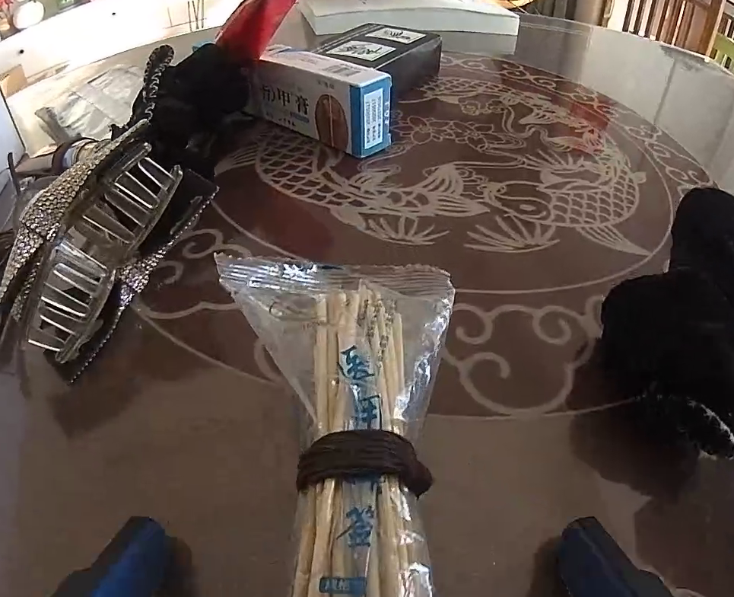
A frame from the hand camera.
Now determine: pixel [53, 166] or pixel [710, 98], which is farther from the camera? Answer: pixel [710, 98]
Depth to pixel [97, 196], please. No need to be exact. Answer: 13 cm
Who's closer to the camera, pixel [610, 199] or pixel [592, 426]? Answer: pixel [592, 426]
In the actual world, pixel [576, 564] is how far from pixel [592, 426]? No need to be exact. Answer: 5 cm
What depth does the camera see pixel [300, 586] at? No need to be exact. Answer: 7 cm
the depth at pixel [576, 564]? No need to be exact. Answer: 9 cm
I need the actual distance from pixel [53, 166] to pixel [300, 586], not the on-screen one. No need to be exact. Answer: 25 cm
